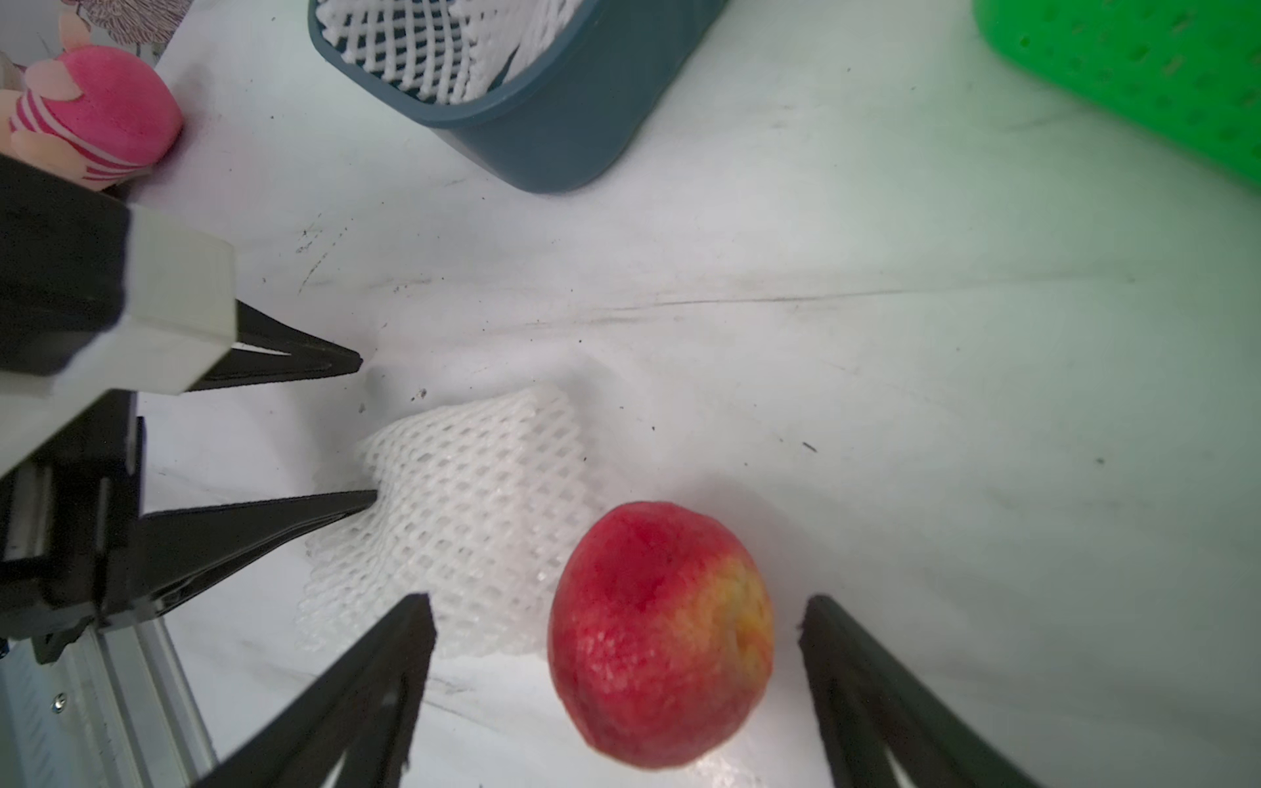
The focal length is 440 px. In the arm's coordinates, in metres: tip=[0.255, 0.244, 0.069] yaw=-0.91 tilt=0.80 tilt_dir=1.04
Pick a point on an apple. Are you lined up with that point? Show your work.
Apple: pixel (658, 635)
Going straight down, the gripper lands at: (623, 627)
Error right in the image ≈ 0.008 m
Error up in the image ≈ -0.001 m
Image right, in the arm's axes = (cos(yaw), sin(yaw)) = (cos(-0.91), sin(-0.91)) = (0.614, -0.790)
Image up, in the arm's axes = (-sin(yaw), cos(yaw)) = (0.790, 0.614)
Move = error right · image right + error up · image up = 0.008 · (0.614, -0.790) + (-0.001) · (0.790, 0.614) = (0.004, -0.007) m
Goal = tip + move = (0.255, 0.244) + (0.004, -0.007) = (0.259, 0.237) m
Distance to move = √(0.004² + (-0.007)²) = 0.008 m
Lined up (within 0.02 m)? 0.008 < 0.02, so yes
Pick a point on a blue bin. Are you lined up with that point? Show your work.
Blue bin: pixel (560, 129)
Going straight down, the gripper lands at: (623, 627)
Error right in the image ≈ -0.031 m
Error up in the image ≈ 0.148 m
Image right, in the arm's axes = (cos(yaw), sin(yaw)) = (cos(-0.91), sin(-0.91)) = (0.614, -0.790)
Image up, in the arm's axes = (-sin(yaw), cos(yaw)) = (0.790, 0.614)
Move = error right · image right + error up · image up = -0.031 · (0.614, -0.790) + 0.148 · (0.790, 0.614) = (0.098, 0.115) m
Goal = tip + move = (0.255, 0.244) + (0.098, 0.115) = (0.353, 0.359) m
Distance to move = √(0.098² + 0.115²) = 0.151 m
Lined up (within 0.02 m)? 0.151 ≥ 0.02, so no
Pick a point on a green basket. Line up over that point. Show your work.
Green basket: pixel (1126, 75)
Going straight down, the gripper lands at: (623, 627)
Error right in the image ≈ 0.129 m
Error up in the image ≈ 0.127 m
Image right, in the arm's axes = (cos(yaw), sin(yaw)) = (cos(-0.91), sin(-0.91)) = (0.614, -0.790)
Image up, in the arm's axes = (-sin(yaw), cos(yaw)) = (0.790, 0.614)
Move = error right · image right + error up · image up = 0.129 · (0.614, -0.790) + 0.127 · (0.790, 0.614) = (0.180, -0.024) m
Goal = tip + move = (0.255, 0.244) + (0.180, -0.024) = (0.435, 0.220) m
Distance to move = √(0.180² + (-0.024)²) = 0.182 m
Lined up before the move (within 0.02 m)? 0.182 ≥ 0.02, so no
